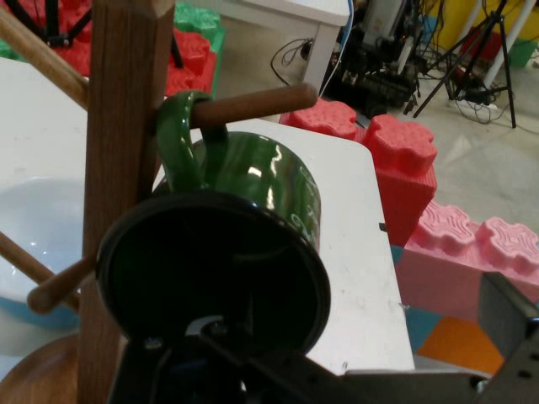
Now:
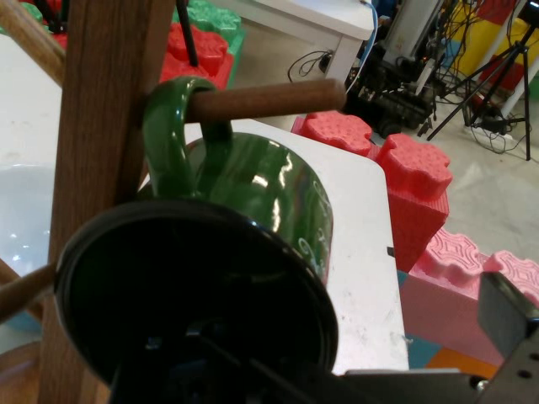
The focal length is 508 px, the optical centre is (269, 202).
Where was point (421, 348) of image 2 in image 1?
[419, 317]
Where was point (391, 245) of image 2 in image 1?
[382, 221]
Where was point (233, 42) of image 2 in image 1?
[215, 40]
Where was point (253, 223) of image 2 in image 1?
[254, 204]
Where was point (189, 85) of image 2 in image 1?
[189, 98]
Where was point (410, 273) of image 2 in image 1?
[405, 248]
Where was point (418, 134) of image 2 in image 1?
[404, 112]
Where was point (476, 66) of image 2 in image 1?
[455, 39]
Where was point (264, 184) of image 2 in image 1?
[259, 174]
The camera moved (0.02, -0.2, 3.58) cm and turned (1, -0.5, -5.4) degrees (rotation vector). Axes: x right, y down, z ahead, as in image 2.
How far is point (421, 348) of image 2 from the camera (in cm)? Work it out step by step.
Match in image 1: (419, 317)
Lens distortion: small
Corrected for the turn = (419, 317) rotated by (-1, 0.5, 5.4) degrees = (412, 341)
Disparity in x = 412 - 421 = -9 px, too small to triangulate
Depth ≈ 109.3 cm
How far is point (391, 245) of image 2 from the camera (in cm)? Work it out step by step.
Match in image 1: (382, 221)
Lens distortion: small
Corrected for the turn = (382, 221) rotated by (-1, 0.5, 5.4) degrees = (384, 241)
Disparity in x = 384 - 391 = -7 px, too small to triangulate
Depth ≈ 61.0 cm
